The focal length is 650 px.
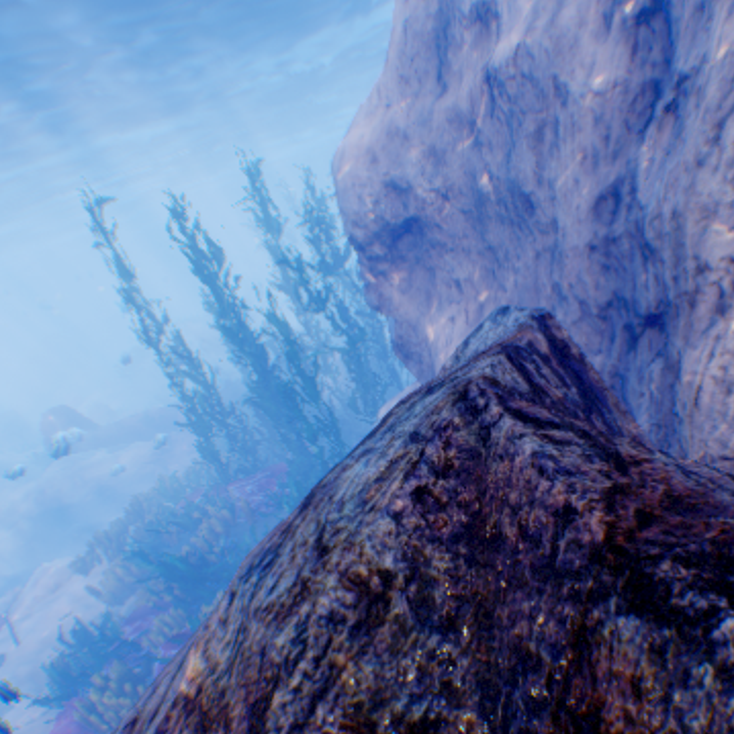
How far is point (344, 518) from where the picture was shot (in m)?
2.39

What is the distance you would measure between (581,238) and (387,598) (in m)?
6.01

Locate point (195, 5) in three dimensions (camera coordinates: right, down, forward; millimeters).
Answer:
(-4498, -9791, 20570)

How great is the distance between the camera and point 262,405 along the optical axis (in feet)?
50.6

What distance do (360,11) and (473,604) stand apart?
28782 millimetres

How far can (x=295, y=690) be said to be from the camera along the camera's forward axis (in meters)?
1.97

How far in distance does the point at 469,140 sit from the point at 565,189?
219cm

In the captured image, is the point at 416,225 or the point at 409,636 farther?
the point at 416,225

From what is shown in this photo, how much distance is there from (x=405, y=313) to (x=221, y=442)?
1451 centimetres

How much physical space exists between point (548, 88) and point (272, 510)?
10.6 meters

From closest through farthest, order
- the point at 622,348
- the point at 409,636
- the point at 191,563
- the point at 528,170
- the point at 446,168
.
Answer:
1. the point at 409,636
2. the point at 622,348
3. the point at 528,170
4. the point at 446,168
5. the point at 191,563

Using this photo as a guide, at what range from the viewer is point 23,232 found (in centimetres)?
5143

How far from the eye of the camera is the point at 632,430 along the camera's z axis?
147 inches

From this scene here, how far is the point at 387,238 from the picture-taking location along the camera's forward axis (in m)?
10.5

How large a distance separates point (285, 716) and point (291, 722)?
1.1 inches

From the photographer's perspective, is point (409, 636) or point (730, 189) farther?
point (730, 189)

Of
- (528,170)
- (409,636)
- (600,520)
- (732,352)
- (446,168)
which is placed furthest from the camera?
(446,168)

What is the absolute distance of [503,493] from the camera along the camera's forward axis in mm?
2194

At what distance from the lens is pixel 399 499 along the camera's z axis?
7.39 ft

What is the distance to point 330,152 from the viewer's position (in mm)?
80123

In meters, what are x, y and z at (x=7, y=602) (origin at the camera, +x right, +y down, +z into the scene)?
(-10.15, 6.87, 19.66)

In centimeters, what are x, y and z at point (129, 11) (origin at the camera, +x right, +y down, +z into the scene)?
(-586, -894, 1938)

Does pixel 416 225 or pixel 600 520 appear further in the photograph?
pixel 416 225
